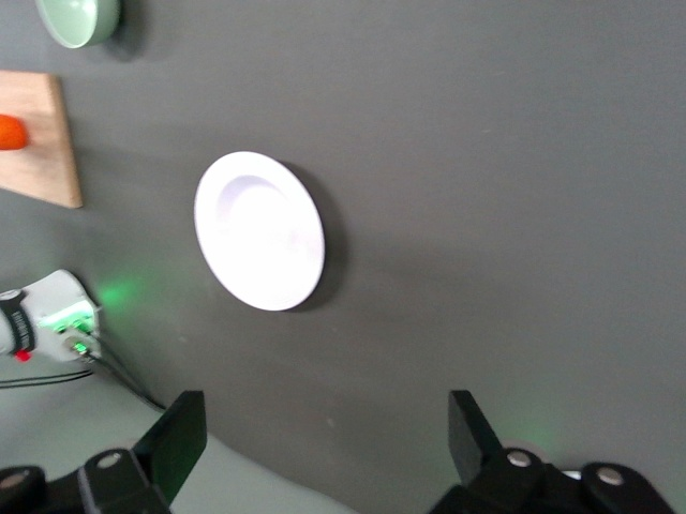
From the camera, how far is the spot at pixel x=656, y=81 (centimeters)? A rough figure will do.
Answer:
Around 34 cm.
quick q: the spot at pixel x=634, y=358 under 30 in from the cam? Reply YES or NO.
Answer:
YES
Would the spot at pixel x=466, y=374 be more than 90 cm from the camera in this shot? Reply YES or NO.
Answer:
NO
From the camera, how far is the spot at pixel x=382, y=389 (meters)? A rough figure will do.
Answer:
Approximately 0.58 m.
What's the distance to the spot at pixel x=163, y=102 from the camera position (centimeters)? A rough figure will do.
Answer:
Estimated at 61 cm.
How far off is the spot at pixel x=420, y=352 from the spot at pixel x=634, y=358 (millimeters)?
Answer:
About 227 mm, straight-line.
